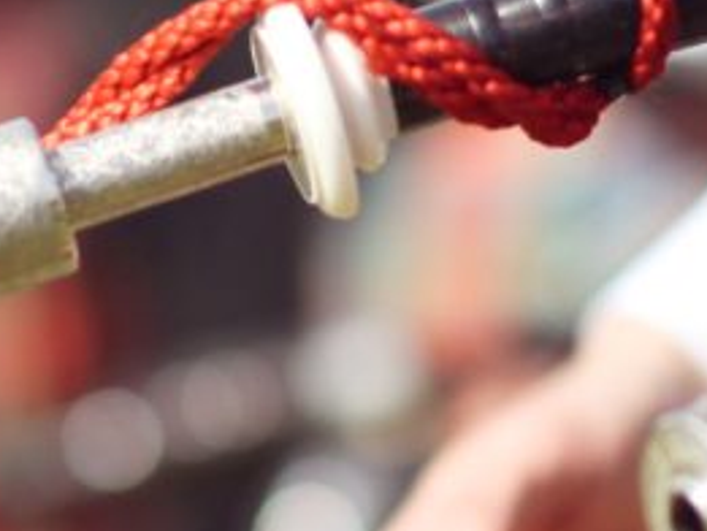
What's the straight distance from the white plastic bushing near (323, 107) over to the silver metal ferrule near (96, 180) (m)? 0.045m
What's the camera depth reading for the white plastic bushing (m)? 0.757m
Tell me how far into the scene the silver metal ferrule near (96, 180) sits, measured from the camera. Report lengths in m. 0.760m
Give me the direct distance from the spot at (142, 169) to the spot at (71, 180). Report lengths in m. 0.014m
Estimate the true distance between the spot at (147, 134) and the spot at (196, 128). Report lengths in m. 0.009m
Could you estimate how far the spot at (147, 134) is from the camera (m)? 0.760m
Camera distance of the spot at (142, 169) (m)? 0.759m
